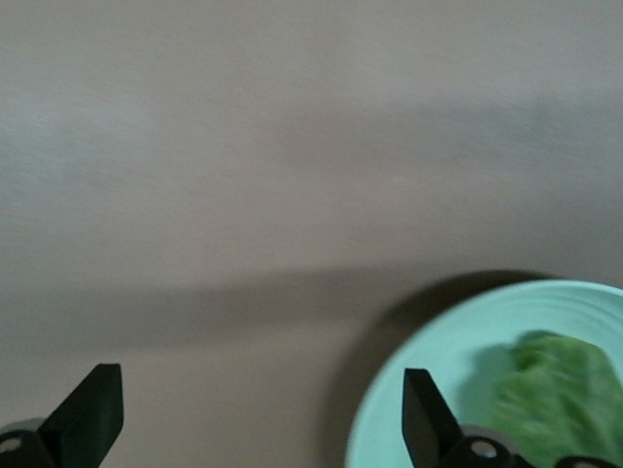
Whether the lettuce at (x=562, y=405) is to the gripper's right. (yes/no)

yes

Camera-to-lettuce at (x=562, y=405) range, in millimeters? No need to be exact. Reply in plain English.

The lettuce at (x=562, y=405) is at a depth of 248 mm.

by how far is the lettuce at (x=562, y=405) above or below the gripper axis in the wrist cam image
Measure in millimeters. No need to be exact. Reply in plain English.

Aligning the fingers with the lettuce at (x=562, y=405), as seen in the wrist camera, takes a vertical move of 47 mm down.

